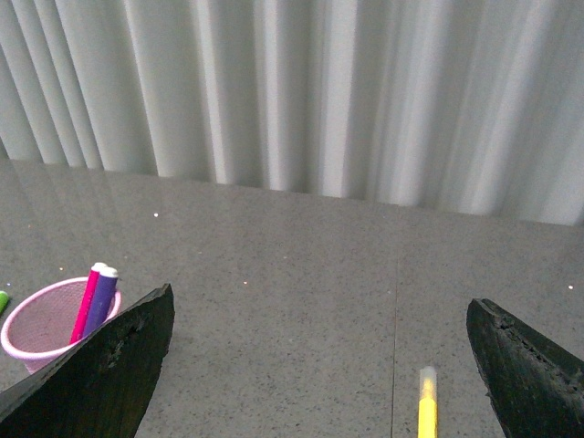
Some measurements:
**How much do I need to move up or down, in my own frame, to center the gripper on the yellow marker located at (426, 406) in m? Count down as positive.**
0.231

**Relative to the hand, does the yellow marker located at (426, 406) fall on the left or right?**
right

**Figure out the distance from the fingertips to the pink pen located at (87, 301). Measure in m.**
0.290

**Distance from the jaw tips to the yellow marker located at (426, 406) along the approach axis in m?**
0.120

